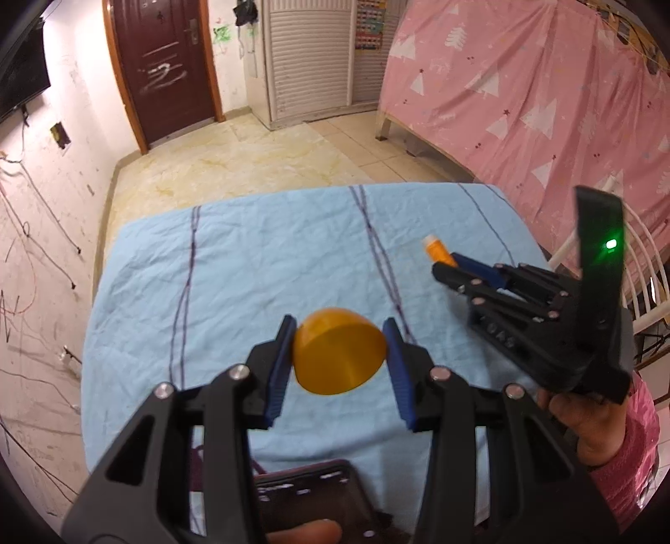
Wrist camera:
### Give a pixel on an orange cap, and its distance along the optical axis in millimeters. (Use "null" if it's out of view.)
(339, 356), 102 millimetres

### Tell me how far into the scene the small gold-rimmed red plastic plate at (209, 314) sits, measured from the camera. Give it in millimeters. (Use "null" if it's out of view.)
null

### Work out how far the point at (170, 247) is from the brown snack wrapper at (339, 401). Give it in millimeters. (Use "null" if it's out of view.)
null

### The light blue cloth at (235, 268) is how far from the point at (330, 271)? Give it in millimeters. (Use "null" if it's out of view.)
98

